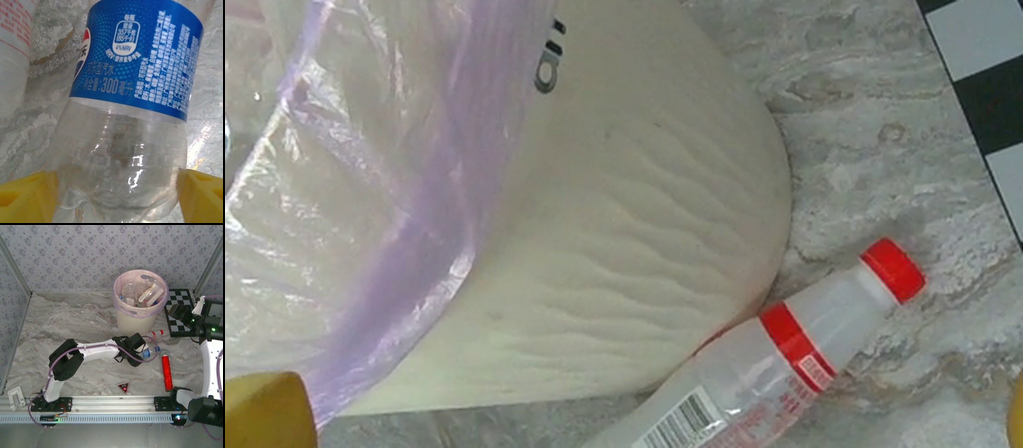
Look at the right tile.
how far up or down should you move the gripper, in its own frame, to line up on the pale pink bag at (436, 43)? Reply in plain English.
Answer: I'd say 2.4 centimeters up.
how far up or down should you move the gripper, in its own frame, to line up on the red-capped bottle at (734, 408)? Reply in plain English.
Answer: I'd say 18.1 centimeters down.
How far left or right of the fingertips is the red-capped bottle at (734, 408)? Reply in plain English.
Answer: 3.6 centimeters to the right to line up with the red-capped bottle at (734, 408).
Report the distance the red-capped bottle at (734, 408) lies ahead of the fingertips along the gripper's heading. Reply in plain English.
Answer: That'd be 17.1 centimeters.
